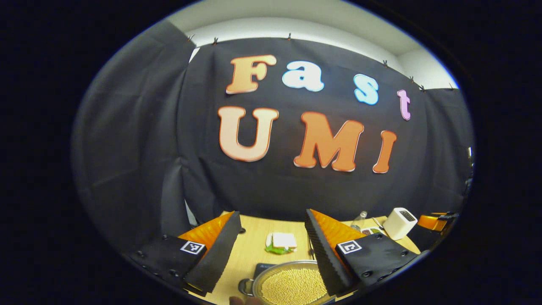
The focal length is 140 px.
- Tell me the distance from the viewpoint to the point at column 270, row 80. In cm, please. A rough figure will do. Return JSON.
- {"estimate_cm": 66}
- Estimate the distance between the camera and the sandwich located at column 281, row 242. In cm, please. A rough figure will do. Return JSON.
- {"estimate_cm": 46}
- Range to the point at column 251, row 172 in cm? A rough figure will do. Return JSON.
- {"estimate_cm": 75}
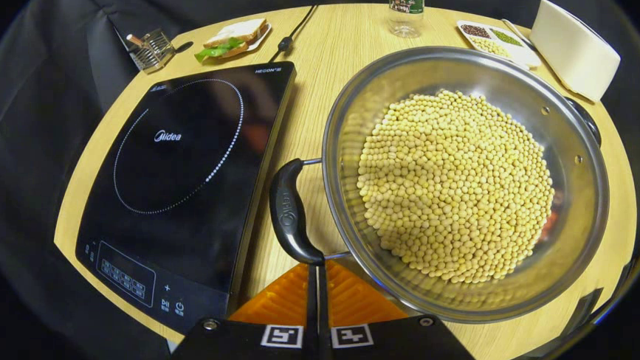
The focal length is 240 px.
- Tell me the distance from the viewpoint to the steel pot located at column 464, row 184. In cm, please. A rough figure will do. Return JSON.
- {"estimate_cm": 19}
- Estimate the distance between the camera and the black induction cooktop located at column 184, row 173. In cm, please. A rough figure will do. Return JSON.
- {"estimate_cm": 19}
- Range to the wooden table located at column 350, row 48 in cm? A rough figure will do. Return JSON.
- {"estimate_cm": 33}
